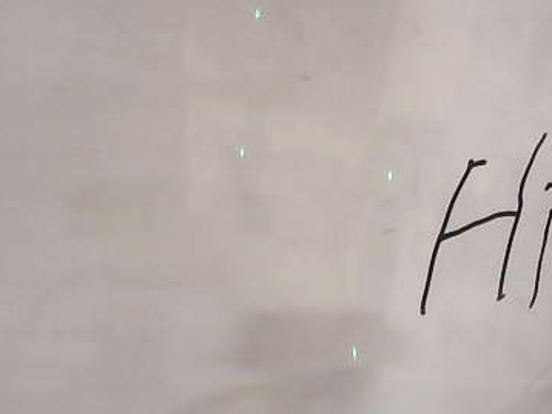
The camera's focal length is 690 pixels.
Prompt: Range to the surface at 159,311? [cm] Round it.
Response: The depth is 30 cm.

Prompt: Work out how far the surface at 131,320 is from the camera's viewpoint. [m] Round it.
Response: The camera is 0.30 m from the surface at 131,320.

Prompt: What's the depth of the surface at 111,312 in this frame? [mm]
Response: Looks like 296 mm.

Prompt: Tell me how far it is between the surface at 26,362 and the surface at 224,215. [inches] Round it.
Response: Approximately 4 in.

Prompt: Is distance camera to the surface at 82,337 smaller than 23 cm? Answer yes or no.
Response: No

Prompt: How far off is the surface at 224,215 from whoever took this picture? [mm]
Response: That's 299 mm.

